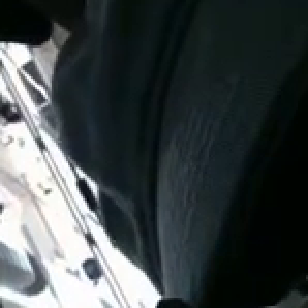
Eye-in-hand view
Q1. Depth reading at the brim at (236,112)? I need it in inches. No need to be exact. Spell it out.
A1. four inches

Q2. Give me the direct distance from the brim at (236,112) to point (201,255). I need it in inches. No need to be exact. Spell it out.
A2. one inch

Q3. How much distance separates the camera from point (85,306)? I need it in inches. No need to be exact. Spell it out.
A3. one hundred ninety-six inches

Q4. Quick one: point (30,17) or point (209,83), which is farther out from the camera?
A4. point (30,17)

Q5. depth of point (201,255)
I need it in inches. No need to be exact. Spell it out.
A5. five inches

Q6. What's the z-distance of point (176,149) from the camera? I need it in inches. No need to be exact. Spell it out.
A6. five inches

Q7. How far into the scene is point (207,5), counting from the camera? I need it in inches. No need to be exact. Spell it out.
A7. five inches

